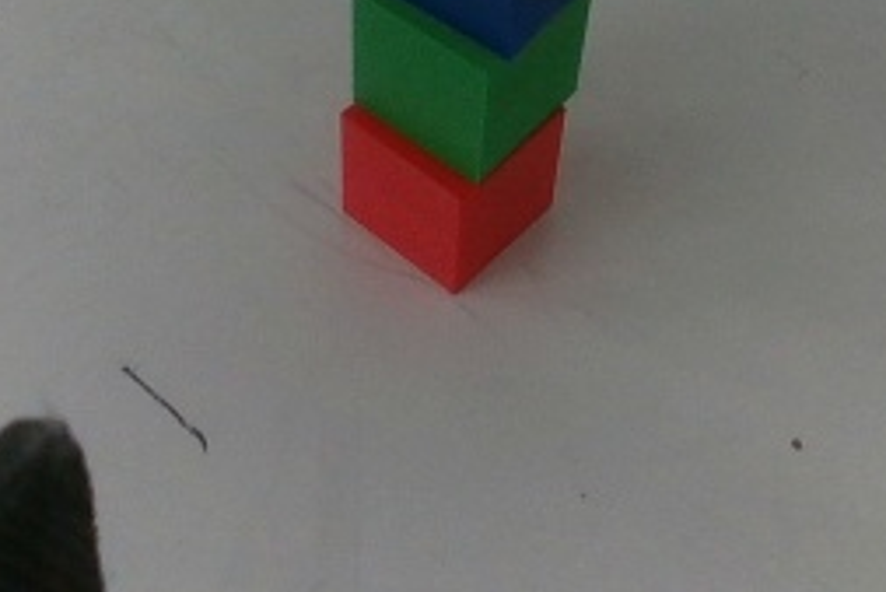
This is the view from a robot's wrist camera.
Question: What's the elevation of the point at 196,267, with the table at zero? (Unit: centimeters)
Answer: 0.0 centimetres.

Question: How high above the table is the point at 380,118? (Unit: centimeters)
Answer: 5.4 centimetres.

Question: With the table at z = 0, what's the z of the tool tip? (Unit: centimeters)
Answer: 30.3 centimetres.

